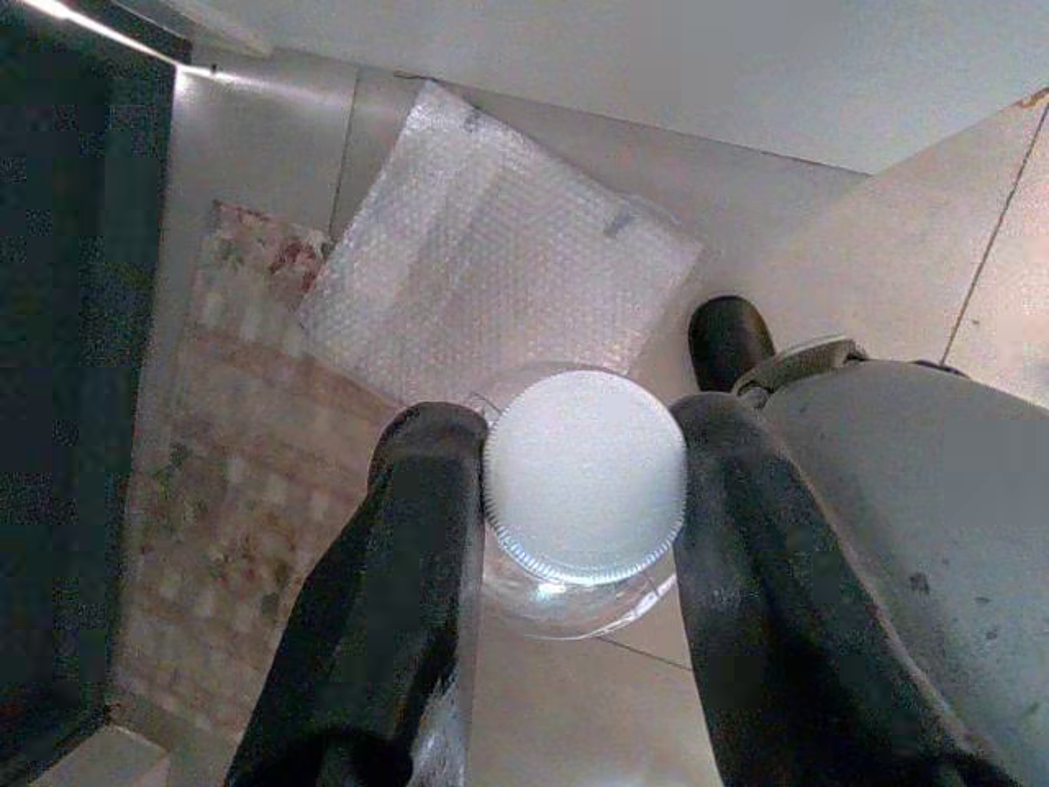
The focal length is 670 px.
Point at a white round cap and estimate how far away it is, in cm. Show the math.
Pixel: (584, 451)
Edge pixels: (585, 371), (585, 584)
Apparent size = 584 - 371 = 213 px
Physical size ~ 2.9 cm
Depth = focal length * physical size / apparent size = 670 * 2.9 / 213 = 9.1 cm
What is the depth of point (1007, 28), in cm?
28.9
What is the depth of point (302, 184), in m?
0.681
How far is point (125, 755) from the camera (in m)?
0.838
